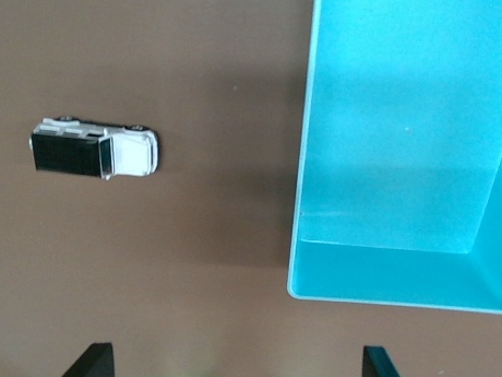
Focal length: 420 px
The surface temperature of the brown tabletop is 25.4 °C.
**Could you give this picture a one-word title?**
Playthings

**Is the target, the bin at (397,290), left or right of where the fingers are? Return JSON.**
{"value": "right"}

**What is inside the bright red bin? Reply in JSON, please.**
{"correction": "the bin is blue, not red", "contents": "nothing visible in the part that is in view"}

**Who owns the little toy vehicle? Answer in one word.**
Unknown

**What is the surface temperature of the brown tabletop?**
The brown tabletop's surface temperature is 25.4 °C.

**Gripper-to-jeep at (94,151) alignment offset, please. Use cm. Return JSON. Count right and down as positive.**
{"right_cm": -16.9, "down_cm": -8.1}

**how far in front of the tool tip is the bin at (397,290), along the approach
Use cm. Return JSON.**
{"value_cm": 28.4}

**How much further along its pointing direction must the tool tip go to reach the level of the jeep at (94,151) in cm? Return JSON.**
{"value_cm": 28.7}

